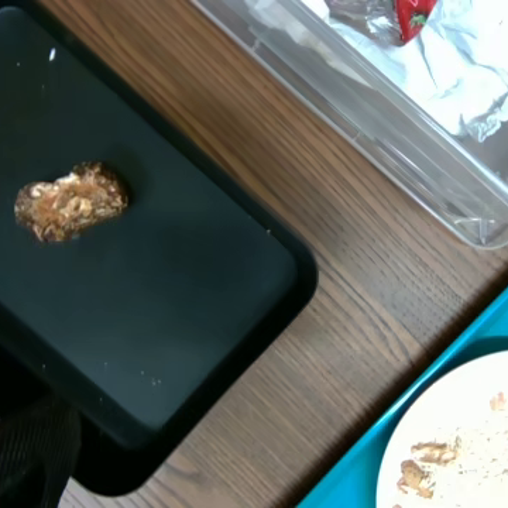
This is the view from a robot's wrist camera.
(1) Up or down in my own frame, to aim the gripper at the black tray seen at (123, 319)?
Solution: down
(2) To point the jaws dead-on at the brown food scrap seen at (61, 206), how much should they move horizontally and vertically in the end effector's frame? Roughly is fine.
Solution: left: 14 cm and down: 2 cm
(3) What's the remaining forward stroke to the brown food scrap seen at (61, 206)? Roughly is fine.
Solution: 19 cm
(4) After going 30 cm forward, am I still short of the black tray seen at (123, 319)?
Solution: no
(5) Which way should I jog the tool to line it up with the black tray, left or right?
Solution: left
